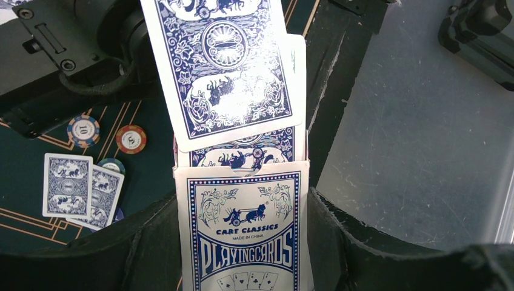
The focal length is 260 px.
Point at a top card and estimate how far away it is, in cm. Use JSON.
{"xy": [216, 37], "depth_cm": 11.7}
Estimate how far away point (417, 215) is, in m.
0.48
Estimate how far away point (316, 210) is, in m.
0.11
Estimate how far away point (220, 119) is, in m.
0.12
